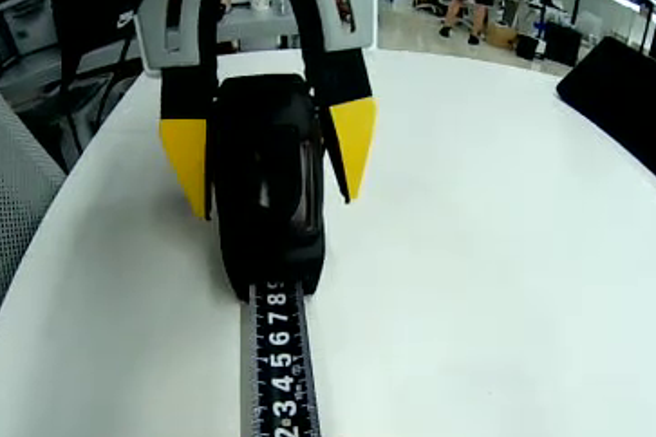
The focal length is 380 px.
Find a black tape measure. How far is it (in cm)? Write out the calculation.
Pixel: (286, 421)
Endpoints: (254, 392), (314, 389)
Apparent span = √((314 - 254)² + (392 - 389)²) = 60 px
Physical span ≈ 2.1 cm
Distance = focal length × physical span / apparent span = 380 × 2.1 / 60 = 13.3 cm
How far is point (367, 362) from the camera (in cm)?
15.2
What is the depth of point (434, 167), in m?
0.25
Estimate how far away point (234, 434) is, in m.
0.13
